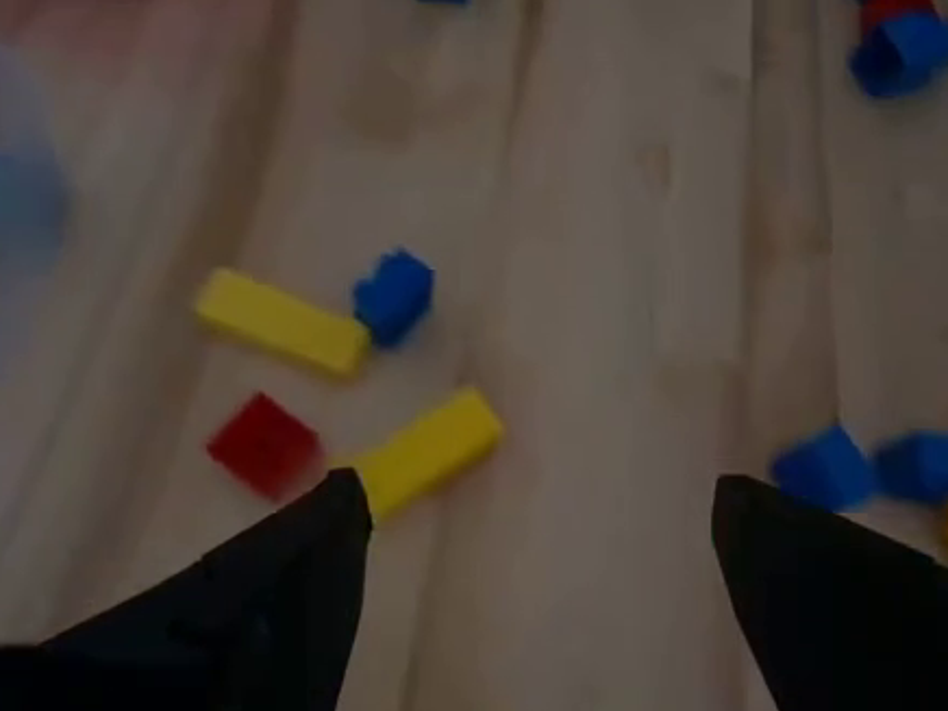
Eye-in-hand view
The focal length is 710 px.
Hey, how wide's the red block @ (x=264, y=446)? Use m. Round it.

The red block @ (x=264, y=446): about 0.03 m.

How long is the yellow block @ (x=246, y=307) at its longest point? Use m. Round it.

That's around 0.08 m.

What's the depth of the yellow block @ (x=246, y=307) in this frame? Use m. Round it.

Roughly 0.30 m from the viewpoint.

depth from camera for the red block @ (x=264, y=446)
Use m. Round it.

0.27 m.

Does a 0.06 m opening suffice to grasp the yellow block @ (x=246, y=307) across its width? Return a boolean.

true

